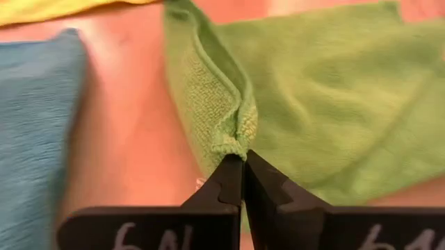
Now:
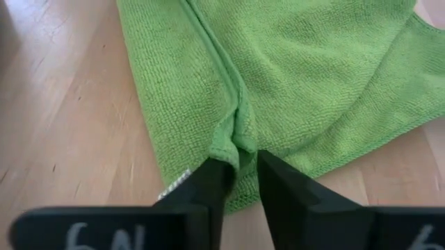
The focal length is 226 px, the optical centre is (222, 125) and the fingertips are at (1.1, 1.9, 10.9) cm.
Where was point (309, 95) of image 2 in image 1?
[331, 135]
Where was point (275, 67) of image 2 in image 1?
[301, 107]
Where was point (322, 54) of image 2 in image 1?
[346, 98]
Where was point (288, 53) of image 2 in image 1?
[314, 95]
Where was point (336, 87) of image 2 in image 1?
[357, 130]
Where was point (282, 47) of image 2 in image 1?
[309, 90]
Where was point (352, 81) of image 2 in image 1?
[373, 125]
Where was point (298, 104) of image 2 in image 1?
[320, 143]
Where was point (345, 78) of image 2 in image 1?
[367, 122]
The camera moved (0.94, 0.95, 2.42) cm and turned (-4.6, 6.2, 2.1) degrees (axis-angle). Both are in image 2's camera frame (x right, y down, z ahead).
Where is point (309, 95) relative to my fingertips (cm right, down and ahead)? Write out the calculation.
In image 1: (331, 135)
Lens distortion: small
Corrected for the turn = (331, 135) rotated by (4.6, -6.2, -2.1) degrees = (302, 113)
Shift in y = 113 - 95 = 18 px
Pixels from centre = 113 - 125 = -12 px
Depth = (focal length * move down - pixels from centre * move ahead) / shift = (226 * 0.95 - (-12) * 2.42) / 18 = (214.7 - (-29.04)) / 18 = 243.74 / 18 = 13.5 cm
Right of the camera = (x - centre x) * depth / focal length = (309 - 222) * 13.5 / 226 = 5.2 cm
Down from the camera = (y - centre y) * depth / focal length = (95 - 125) * 13.5 / 226 = -1.8 cm
Offset = (right, down, depth) - fingertips = (5.2, -1.8, 13.5) - (1.1, 1.9, 10.9) = (4.1, -3.7, 2.6) cm
Would closing now pinch that exact spot? no
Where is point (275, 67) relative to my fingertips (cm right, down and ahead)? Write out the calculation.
In image 1: (301, 107)
Lens distortion: small
Corrected for the turn = (301, 107) rotated by (4.6, -6.2, -2.1) degrees = (274, 87)
Shift in y = 87 - 67 = 20 px
Pixels from centre = 87 - 125 = -38 px
Depth = (focal length * move down - pixels from centre * move ahead) / shift = (226 * 0.95 - (-38) * 2.42) / 20 = (214.7 - (-91.96)) / 20 = 306.66 / 20 = 15.3 cm
Right of the camera = (x - centre x) * depth / focal length = (275 - 222) * 15.3 / 226 = 3.6 cm
Down from the camera = (y - centre y) * depth / focal length = (67 - 125) * 15.3 / 226 = -3.9 cm
Offset = (right, down, depth) - fingertips = (3.6, -3.9, 15.3) - (1.1, 1.9, 10.9) = (2.5, -5.8, 4.4) cm
Would closing now pinch that exact spot? no
